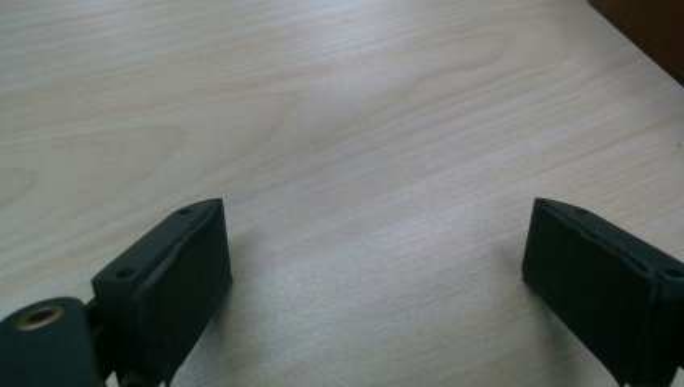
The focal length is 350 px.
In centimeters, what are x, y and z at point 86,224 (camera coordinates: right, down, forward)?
(-7.7, 1.0, 10.5)

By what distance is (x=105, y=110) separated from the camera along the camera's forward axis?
127mm

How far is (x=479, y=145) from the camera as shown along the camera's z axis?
0.121 m

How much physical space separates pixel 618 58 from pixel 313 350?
163 mm

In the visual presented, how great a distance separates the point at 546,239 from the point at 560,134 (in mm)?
62

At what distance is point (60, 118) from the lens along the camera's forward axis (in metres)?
0.125

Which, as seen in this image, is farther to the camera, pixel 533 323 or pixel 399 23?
pixel 399 23

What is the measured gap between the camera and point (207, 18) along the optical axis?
15.3 centimetres

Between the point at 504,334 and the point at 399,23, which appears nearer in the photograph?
the point at 504,334

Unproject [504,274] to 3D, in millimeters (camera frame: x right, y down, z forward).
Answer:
(47, 23, 99)

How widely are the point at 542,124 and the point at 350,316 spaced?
96mm

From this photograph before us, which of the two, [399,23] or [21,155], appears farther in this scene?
[399,23]

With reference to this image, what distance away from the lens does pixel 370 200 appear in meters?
0.110

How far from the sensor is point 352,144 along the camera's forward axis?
0.395 feet

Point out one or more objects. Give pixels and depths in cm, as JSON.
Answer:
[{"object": "box", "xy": [650, 28], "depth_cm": 13.7}]

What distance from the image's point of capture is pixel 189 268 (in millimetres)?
71

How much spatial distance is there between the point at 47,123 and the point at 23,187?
0.088 feet

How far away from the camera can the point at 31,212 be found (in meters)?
0.107
